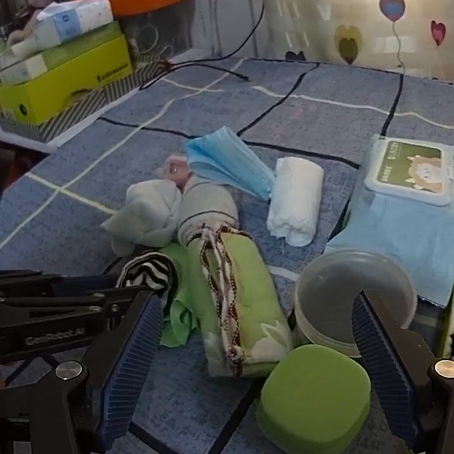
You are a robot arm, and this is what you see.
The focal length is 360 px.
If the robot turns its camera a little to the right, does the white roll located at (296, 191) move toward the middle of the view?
yes
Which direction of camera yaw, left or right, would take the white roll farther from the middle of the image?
left
